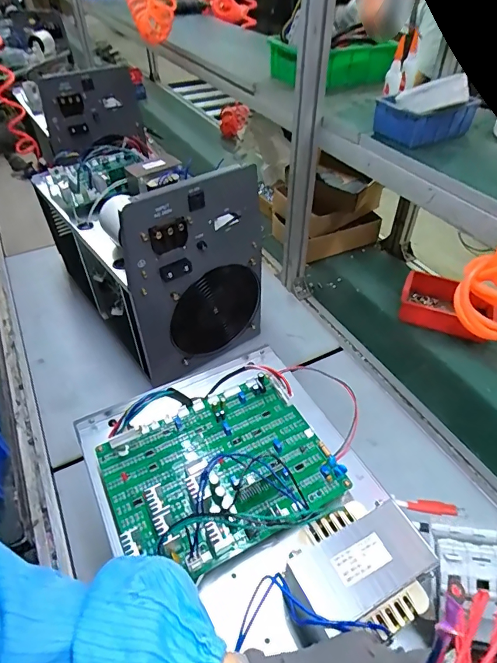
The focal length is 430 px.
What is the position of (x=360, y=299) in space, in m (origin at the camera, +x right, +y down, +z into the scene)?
(0.264, -0.075, 1.000)

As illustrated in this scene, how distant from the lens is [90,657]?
0.221m

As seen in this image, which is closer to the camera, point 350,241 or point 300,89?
point 300,89

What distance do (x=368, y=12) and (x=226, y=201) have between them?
1145 mm

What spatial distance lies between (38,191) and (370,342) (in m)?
0.755

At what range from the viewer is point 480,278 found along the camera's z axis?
438 mm

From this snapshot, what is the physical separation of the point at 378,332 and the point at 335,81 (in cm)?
53.7

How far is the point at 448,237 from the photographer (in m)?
1.294

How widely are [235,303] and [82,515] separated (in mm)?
438

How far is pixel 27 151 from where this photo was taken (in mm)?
1279

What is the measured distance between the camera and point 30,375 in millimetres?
839

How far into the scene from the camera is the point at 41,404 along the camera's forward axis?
0.776 metres

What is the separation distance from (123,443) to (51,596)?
0.643 ft

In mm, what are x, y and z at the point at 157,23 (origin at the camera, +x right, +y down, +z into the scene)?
(-238, -809, 1118)

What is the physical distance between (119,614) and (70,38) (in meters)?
2.526

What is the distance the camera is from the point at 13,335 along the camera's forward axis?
2.917 feet

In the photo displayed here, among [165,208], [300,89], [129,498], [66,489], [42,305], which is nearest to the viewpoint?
[129,498]

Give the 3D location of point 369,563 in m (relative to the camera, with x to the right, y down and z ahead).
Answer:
(0.086, 0.166, 0.304)

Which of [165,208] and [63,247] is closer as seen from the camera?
[165,208]

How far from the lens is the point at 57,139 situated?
1.057 meters

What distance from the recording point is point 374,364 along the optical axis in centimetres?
87.3

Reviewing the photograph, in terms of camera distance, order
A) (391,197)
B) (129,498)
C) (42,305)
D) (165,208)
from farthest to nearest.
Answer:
(391,197), (42,305), (165,208), (129,498)

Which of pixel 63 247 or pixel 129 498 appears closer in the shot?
pixel 129 498
